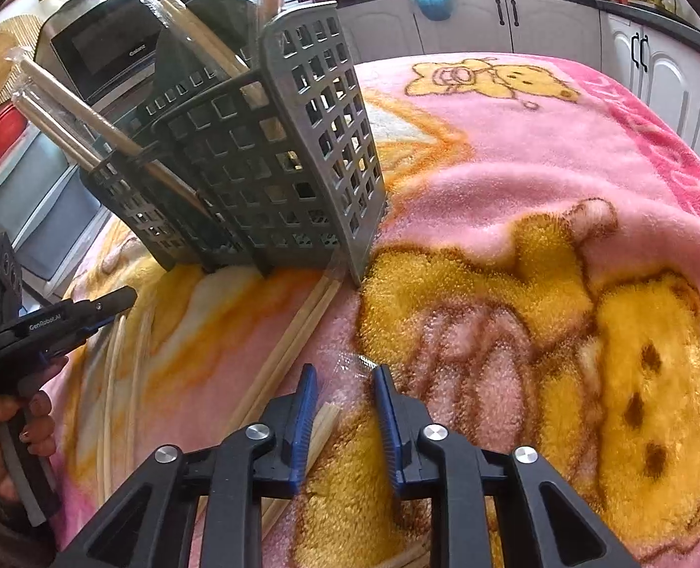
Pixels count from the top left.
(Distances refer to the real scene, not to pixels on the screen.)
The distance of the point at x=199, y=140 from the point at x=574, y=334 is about 171 mm.
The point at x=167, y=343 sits 165 mm from the camera.
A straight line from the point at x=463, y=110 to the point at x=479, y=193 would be 130 mm long.
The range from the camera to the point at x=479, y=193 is 156 mm.
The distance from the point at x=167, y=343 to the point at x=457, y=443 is 174 mm.
